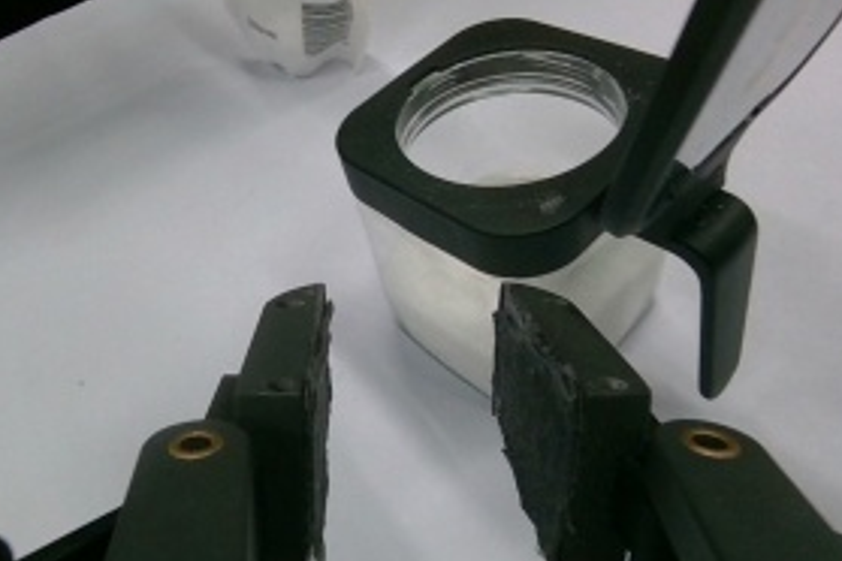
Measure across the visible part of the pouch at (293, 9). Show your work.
Physical span ≈ 6.5 cm
Edges: (230, 9), (363, 9)
Span in the image = 363 − 230 = 133 px
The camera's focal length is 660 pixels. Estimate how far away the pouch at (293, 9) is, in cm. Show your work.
Distance from the camera = focal length × physical span / span in the image = 660 × 6.5 / 133 = 32.3 cm
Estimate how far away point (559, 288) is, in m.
0.156
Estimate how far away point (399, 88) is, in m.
0.182
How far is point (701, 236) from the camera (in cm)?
13.7
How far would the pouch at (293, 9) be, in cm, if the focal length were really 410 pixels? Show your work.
Distance from the camera = focal length × physical span / span in the image = 410 × 6.5 / 133 = 20.0 cm
